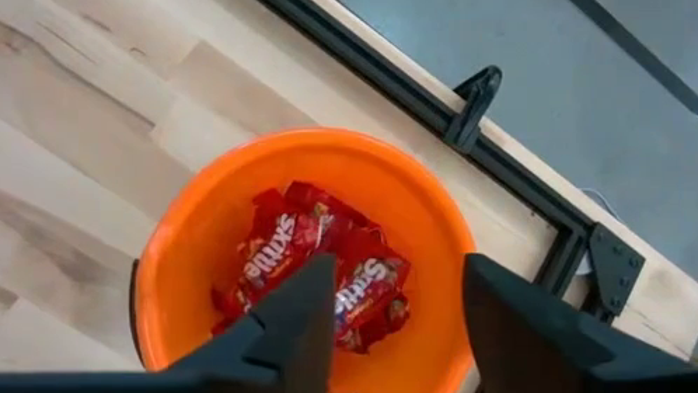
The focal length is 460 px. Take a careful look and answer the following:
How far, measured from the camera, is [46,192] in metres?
0.319

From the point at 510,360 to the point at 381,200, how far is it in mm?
194

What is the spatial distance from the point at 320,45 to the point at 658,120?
158.3 cm

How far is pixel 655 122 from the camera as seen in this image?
1.515 meters

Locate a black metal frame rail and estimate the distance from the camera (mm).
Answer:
(344, 40), 364 mm

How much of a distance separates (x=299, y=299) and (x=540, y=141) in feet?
4.767

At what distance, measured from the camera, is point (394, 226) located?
281mm

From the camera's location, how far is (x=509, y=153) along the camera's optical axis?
380 millimetres

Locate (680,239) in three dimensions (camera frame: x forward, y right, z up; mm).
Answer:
(1482, 1120, -144)

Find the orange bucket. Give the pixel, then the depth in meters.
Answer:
(189, 249), 0.231 meters

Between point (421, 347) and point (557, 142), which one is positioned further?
point (557, 142)

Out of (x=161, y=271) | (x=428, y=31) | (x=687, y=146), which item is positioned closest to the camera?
(x=161, y=271)

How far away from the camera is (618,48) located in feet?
4.953

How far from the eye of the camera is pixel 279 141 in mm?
224

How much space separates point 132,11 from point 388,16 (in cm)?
107.3

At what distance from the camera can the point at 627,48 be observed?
1.518 m

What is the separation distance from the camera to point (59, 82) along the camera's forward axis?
0.329m

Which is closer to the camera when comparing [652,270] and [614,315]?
[614,315]

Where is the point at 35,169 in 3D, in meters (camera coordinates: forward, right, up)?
(0.320, -0.214, 0.019)
